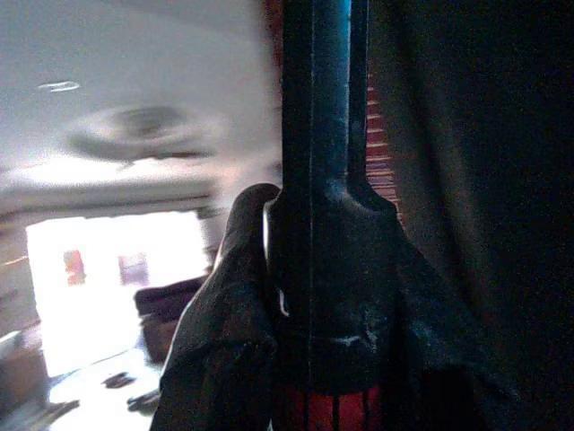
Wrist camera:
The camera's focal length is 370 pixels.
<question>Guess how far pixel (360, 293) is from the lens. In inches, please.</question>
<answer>~2.3 inches</answer>
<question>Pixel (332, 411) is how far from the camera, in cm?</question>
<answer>~6.2 centimetres</answer>
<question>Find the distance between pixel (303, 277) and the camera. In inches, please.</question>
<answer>~2.4 inches</answer>
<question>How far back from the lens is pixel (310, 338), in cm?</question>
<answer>~6.1 centimetres</answer>
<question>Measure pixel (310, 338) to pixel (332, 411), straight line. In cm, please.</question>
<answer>~1.4 centimetres</answer>
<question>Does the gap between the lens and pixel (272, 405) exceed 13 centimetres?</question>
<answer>no</answer>
